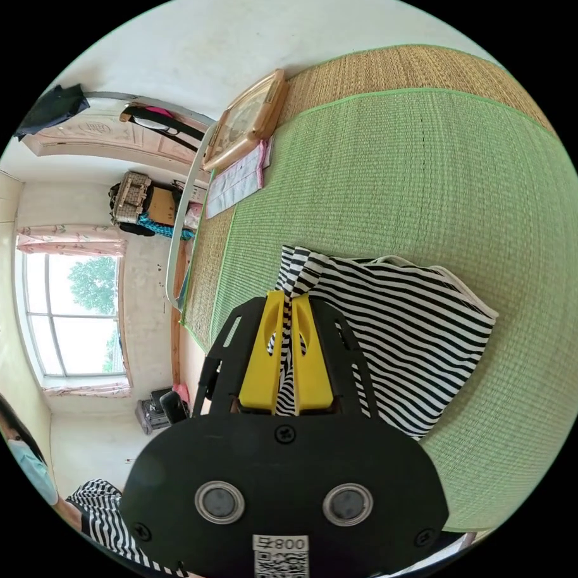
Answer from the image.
pixel 205,332 vs pixel 136,253 closest: pixel 205,332
pixel 191,209 depth from viewpoint: 189.5cm
closest between pixel 277,222 and pixel 138,293: pixel 277,222
further back: pixel 417,200 or pixel 288,138: pixel 288,138
